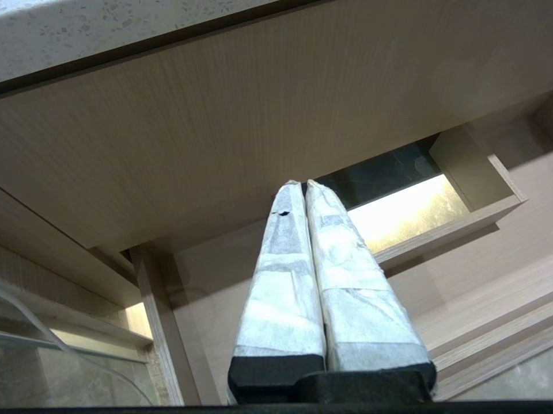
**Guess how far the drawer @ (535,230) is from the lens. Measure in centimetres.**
82.0 cm

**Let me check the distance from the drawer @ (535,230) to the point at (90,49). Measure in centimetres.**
91.0 cm

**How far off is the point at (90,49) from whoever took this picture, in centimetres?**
24.6 cm

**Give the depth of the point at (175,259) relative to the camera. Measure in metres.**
0.835 m

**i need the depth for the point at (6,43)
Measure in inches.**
8.7 in

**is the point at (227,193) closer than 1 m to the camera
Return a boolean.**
true

